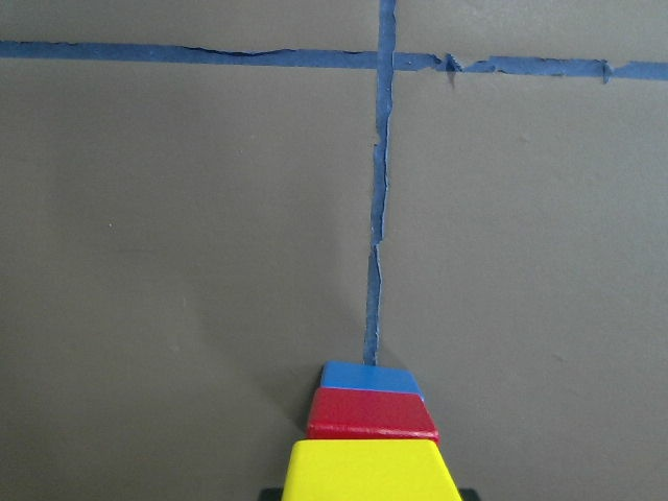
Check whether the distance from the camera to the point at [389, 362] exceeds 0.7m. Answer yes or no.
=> no
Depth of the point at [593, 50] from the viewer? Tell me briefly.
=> Looks like 0.276m.
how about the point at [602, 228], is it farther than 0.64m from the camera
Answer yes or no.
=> no
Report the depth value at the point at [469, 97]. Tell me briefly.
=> Maybe 0.278m.
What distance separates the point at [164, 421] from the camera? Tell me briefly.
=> The depth is 0.285m.
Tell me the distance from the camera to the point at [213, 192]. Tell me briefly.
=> I'd estimate 0.282m.
